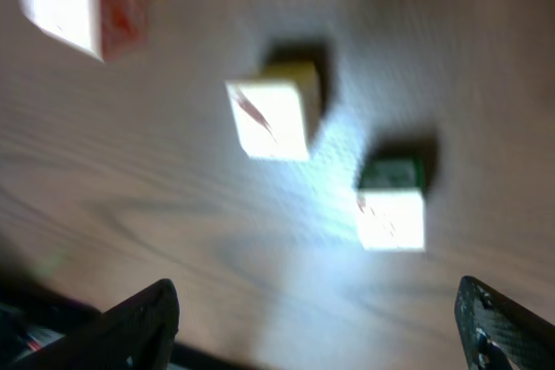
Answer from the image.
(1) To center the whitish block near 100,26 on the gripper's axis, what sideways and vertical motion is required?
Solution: Left: 3 in, up: 3 in.
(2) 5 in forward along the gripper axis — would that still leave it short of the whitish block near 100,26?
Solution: Nope.
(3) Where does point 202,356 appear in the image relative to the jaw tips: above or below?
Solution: Below.
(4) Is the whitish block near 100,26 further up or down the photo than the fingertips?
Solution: Up.
